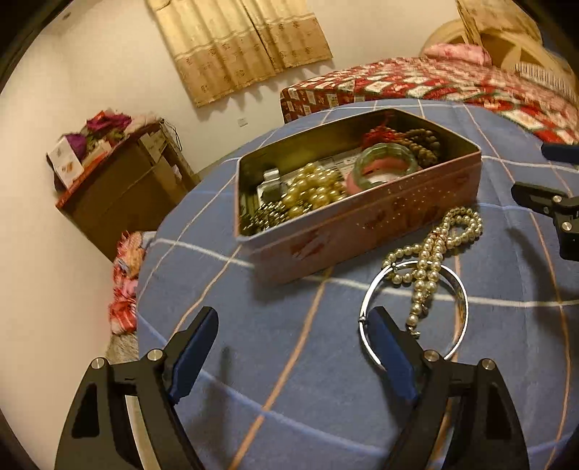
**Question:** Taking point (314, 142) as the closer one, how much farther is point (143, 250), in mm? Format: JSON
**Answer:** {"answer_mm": 699}

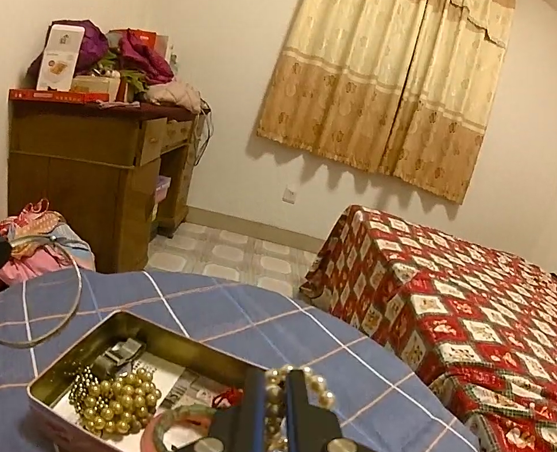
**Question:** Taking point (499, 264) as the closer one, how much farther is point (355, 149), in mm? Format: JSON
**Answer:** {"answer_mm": 871}

